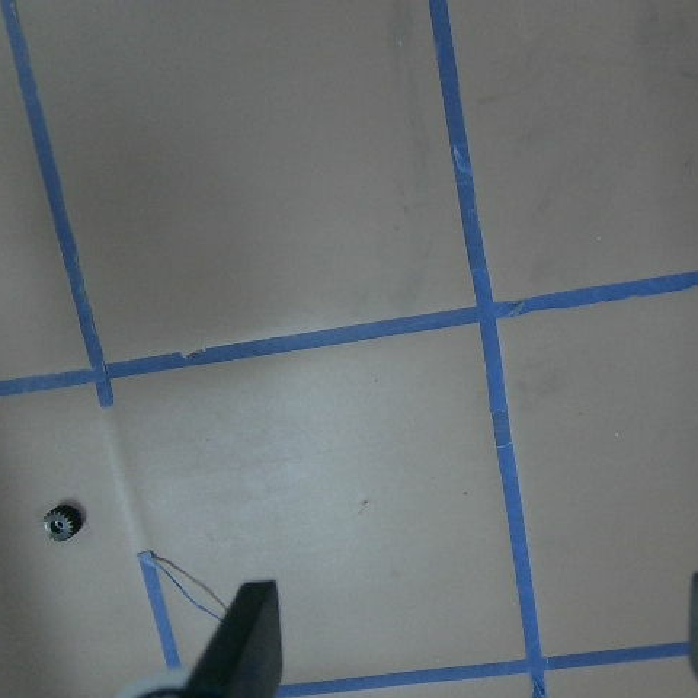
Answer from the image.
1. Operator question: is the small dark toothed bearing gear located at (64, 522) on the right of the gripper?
No
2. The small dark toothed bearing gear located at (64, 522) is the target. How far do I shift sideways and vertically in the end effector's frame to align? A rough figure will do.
The gripper should go 25 cm left and 8 cm down.
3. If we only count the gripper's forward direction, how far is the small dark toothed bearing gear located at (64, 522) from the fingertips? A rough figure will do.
Around 28 cm forward.
